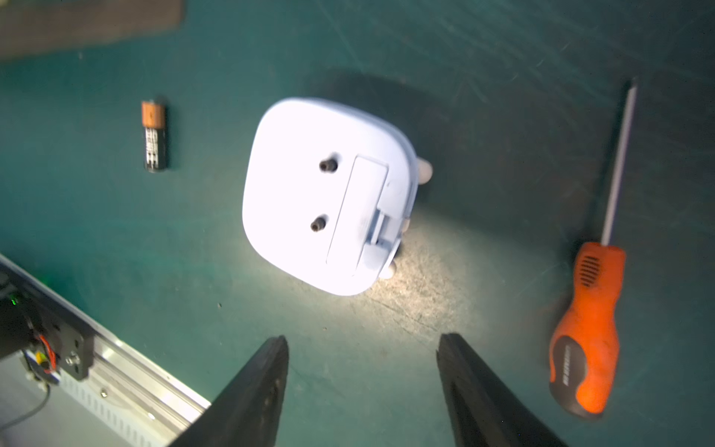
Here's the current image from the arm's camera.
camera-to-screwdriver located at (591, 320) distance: 0.12 m
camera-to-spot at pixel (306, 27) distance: 0.16 m
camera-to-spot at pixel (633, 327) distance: 0.14 m
